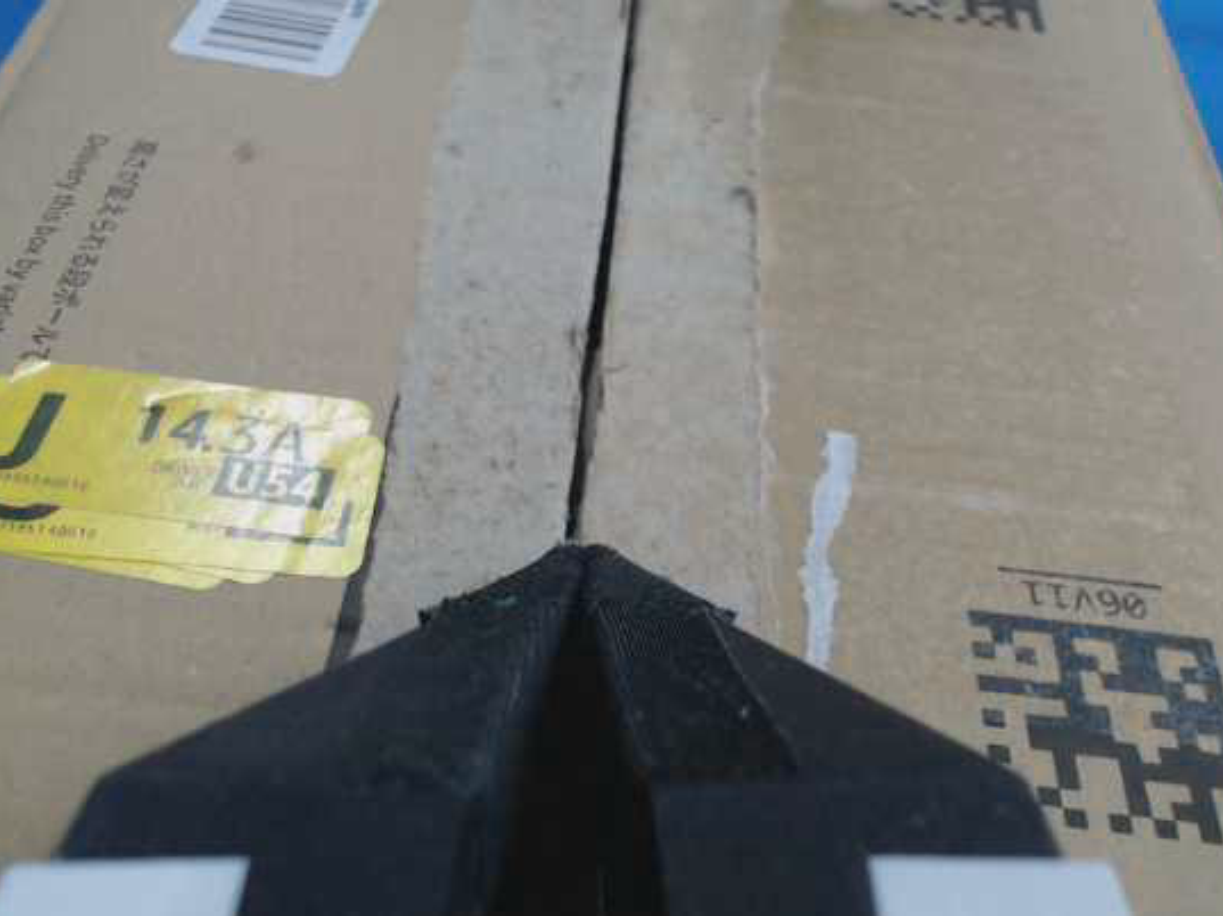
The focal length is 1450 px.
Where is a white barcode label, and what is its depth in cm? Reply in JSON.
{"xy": [290, 35], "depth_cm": 23.2}
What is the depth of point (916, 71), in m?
0.242
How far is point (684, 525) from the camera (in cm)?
18.0
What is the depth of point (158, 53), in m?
0.226
